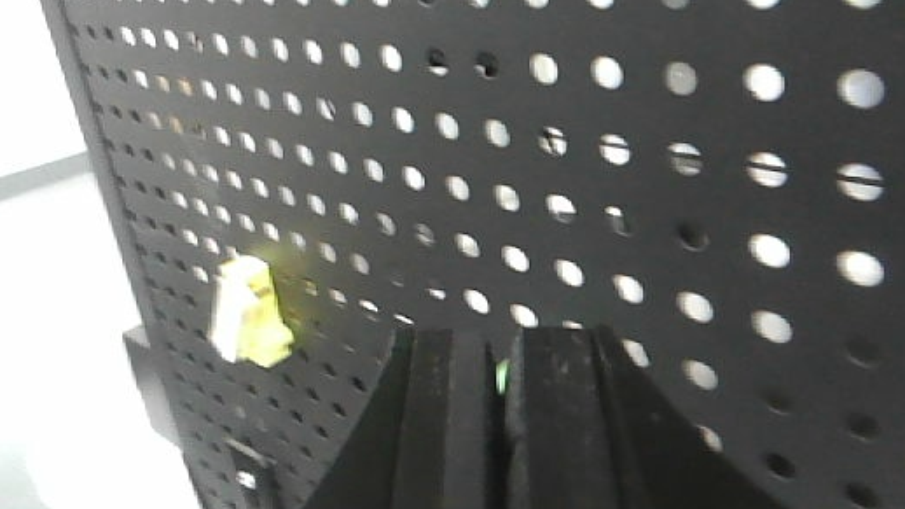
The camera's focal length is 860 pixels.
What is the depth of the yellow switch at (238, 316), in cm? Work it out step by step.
Real size ≈ 2.3 cm
Edges: (212, 326), (276, 304)
Size in the image = sqrt((276 - 212)^2 + (326 - 304)^2) = 68 px
Depth = focal length * real size / size in the image = 860 * 2.3 / 68 = 29.1 cm
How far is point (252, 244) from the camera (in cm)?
30.4
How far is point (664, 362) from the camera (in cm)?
19.1
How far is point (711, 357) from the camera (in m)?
0.183
